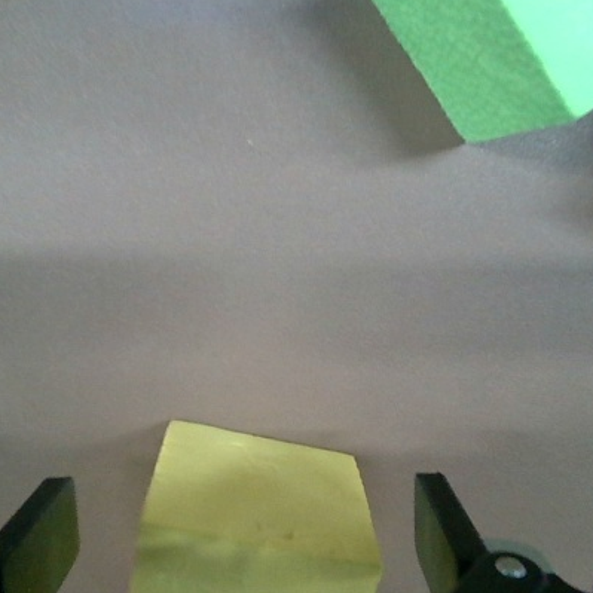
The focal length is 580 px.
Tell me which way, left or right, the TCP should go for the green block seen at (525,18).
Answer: right
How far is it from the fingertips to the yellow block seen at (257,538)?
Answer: approx. 25 millimeters
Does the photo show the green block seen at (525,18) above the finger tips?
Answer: yes
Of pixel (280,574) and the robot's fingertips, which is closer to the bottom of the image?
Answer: pixel (280,574)
